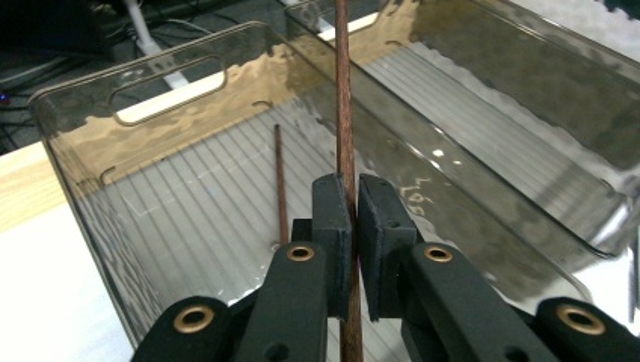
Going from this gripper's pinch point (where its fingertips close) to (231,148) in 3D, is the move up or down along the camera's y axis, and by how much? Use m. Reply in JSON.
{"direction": "up", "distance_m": 0.034}

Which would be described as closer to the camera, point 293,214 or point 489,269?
point 489,269

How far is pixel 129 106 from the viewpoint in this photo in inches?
8.80

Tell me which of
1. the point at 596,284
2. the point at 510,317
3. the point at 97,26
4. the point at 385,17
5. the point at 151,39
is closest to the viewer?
the point at 510,317

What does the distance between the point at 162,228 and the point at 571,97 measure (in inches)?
13.13

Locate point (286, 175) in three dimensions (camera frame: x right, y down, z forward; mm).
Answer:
(-26, -4, 251)

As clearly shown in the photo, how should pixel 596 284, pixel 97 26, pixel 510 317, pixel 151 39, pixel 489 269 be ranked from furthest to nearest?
1. pixel 151 39
2. pixel 97 26
3. pixel 596 284
4. pixel 489 269
5. pixel 510 317

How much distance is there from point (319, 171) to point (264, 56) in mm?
100

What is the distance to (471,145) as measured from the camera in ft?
0.928

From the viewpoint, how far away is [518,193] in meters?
0.163

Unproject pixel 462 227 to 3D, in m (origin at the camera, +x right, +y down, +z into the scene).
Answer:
(0.077, 0.025, 0.176)

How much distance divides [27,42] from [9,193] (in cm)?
124.8

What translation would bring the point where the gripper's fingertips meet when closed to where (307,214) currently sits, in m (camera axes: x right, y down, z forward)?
(-0.019, 0.017, 0.120)

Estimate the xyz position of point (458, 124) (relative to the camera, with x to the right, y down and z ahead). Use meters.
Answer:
(0.125, -0.052, 0.296)

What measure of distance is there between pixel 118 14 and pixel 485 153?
62.47 inches

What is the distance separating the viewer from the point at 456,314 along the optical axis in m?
0.054

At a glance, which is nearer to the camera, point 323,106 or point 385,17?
point 323,106

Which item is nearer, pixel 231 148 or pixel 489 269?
pixel 489 269

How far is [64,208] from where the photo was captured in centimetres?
22.5

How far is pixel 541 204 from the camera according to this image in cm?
25.2

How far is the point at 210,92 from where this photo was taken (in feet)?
0.846

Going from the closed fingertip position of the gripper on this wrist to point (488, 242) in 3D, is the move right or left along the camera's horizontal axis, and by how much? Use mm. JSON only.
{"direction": "right", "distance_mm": 76}

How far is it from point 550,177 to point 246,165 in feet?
0.810

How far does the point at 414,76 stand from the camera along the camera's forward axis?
332mm

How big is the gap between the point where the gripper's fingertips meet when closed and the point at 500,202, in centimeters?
10.5

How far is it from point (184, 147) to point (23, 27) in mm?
1259

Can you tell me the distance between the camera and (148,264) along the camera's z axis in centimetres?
20.5
